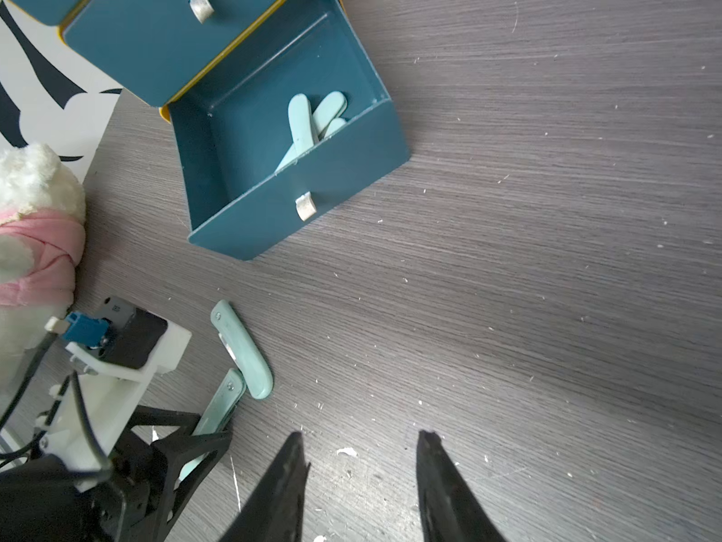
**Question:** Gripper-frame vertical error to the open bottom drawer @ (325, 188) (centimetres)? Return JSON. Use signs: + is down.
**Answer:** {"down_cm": -3.4}

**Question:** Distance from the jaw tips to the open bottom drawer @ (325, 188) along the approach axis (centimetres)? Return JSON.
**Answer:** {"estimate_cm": 19.0}

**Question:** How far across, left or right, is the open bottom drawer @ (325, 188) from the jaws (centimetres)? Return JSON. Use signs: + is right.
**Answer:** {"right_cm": -3.9}

